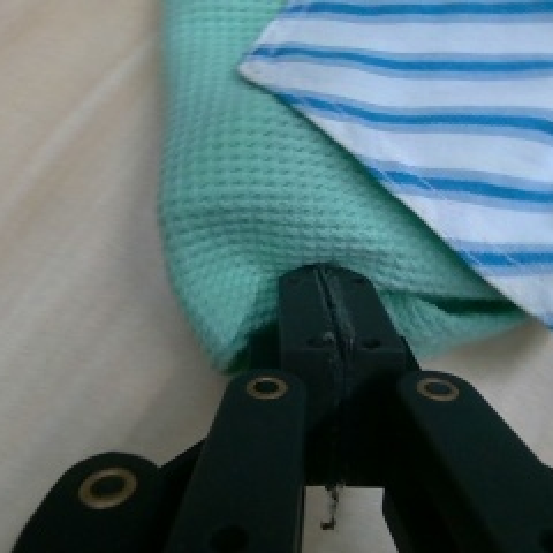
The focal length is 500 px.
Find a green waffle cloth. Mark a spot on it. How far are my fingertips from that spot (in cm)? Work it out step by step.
Where the fingertips would meet: at (319, 309), depth ≈ 11.4 cm
Green waffle cloth: at (273, 173), depth ≈ 9.1 cm
Ahead = object depth − fingertip depth = 9.1 − 11.4 = -2.3 cm
Right of the fingertips ≈ -1.0 cm
Down from the fingertips ≈ -2.6 cm
Straight-line distance = √(ahead² + right² + down²) = √((-2.3)² + (-1.0)² + (-2.6)²) = 3.6 cm
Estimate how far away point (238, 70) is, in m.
0.100
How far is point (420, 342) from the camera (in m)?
0.096
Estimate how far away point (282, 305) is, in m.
0.086
